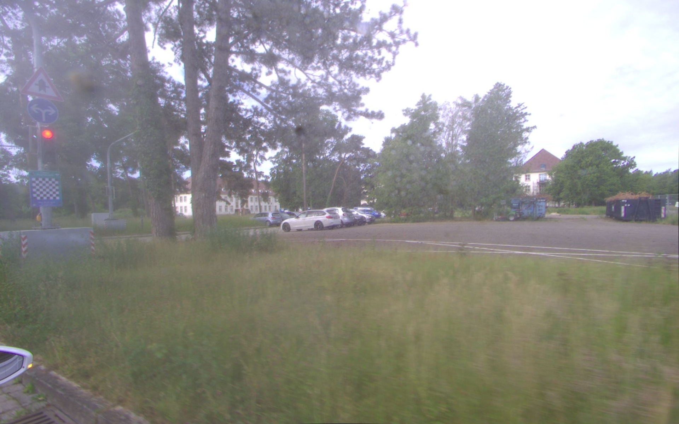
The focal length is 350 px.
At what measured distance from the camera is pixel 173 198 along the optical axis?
11.5 meters

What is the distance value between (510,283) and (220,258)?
5854 millimetres

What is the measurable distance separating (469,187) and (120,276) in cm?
2504

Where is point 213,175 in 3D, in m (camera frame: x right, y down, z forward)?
(-4.28, -1.42, 11.74)

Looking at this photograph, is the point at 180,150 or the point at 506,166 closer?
the point at 506,166

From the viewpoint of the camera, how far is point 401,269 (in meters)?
5.94

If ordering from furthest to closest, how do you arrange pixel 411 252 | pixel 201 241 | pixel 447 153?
pixel 447 153 > pixel 201 241 > pixel 411 252

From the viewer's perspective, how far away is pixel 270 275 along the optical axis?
19.0 feet

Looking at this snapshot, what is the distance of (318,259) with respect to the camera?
690cm

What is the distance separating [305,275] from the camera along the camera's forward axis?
5930 millimetres

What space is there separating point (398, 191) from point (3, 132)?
29.1 meters

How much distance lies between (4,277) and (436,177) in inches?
1028

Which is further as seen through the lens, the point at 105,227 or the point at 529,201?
the point at 529,201

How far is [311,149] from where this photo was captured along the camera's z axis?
54.8ft

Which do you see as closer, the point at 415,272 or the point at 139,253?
the point at 415,272

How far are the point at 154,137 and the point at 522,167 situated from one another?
23.4m

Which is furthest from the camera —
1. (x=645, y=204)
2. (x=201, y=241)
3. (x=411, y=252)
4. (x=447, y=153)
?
(x=447, y=153)

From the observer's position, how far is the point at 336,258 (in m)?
7.52

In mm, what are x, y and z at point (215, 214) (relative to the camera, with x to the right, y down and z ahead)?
(-4210, -127, 11742)

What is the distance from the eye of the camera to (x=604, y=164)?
63.1 meters

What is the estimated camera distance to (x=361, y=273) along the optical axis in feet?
17.9

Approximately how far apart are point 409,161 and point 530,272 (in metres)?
26.5

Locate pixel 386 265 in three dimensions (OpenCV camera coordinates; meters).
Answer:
(0.88, 0.87, 6.62)
